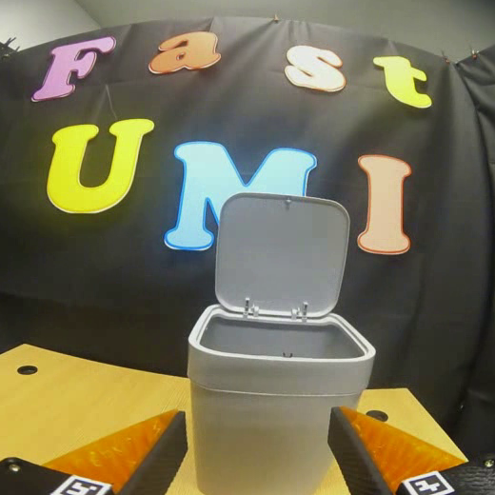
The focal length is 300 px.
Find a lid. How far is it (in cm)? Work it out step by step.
Location: (281, 236)
Opposite edges: (216, 249), (344, 260)
Apparent span = sqrt((344 - 216)^2 + (260 - 249)^2) = 128 px
Actual span: about 19.5 cm
Distance from the camera = focal length * actual span / apparent span = 300 * 19.5 / 128 = 45.7 cm
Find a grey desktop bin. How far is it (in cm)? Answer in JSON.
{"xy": [277, 396], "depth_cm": 27.6}
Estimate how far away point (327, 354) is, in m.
0.463
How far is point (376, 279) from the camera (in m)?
0.735
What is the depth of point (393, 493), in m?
0.064
